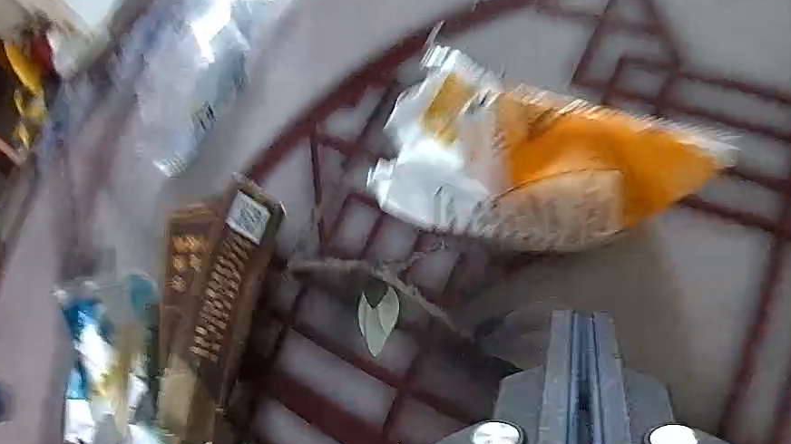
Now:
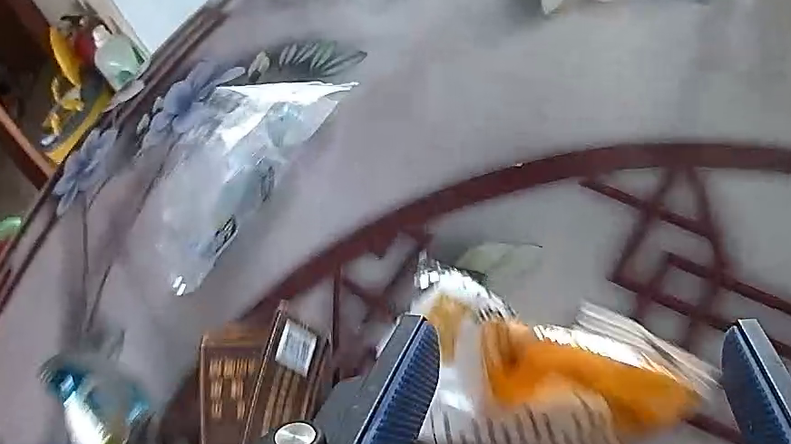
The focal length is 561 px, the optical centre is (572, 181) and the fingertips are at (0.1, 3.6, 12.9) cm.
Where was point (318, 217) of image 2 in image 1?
[291, 89]
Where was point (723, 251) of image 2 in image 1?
[676, 49]
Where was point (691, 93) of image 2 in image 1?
out of view
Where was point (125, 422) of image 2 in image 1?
[136, 322]
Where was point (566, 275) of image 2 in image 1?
[534, 83]
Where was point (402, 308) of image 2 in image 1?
[377, 148]
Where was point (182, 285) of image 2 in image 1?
[171, 169]
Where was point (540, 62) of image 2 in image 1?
out of view
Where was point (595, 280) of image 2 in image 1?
[562, 83]
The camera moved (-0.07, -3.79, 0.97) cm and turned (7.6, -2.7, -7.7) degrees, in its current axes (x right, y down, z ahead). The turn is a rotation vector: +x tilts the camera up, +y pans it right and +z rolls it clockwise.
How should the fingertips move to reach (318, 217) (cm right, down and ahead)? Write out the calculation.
In image 1: (291, 89)
Lens distortion: too large to triangulate
Depth by eye ≈ 20.4 cm
Right of the camera ≈ -10.0 cm
Down from the camera ≈ 1.4 cm
From the fingertips = (right, down, depth) − fingertips = (-10.0, 1.4, 20.4) − (0.1, 3.6, 12.9) = (-10.1, -2.2, 7.5) cm
Is that point where the fingertips would close? no
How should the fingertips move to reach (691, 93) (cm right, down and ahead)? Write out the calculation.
In image 1: out of view, so can't triangulate
Depth by eye ≈ 21.8 cm
Right of the camera = (x − centre x) × depth ÷ focal length = (691 − 572) × 21.8 ÷ 561 = 4.6 cm
Down from the camera = (y − centre y) × depth ÷ focal length = (93 − 181) × 21.8 ÷ 561 = -3.4 cm
From the fingertips = (right, down, depth) − fingertips = (4.6, -3.4, 21.8) − (0.1, 3.6, 12.9) = (4.5, -7.0, 8.9) cm
Is that point where the fingertips would close? no
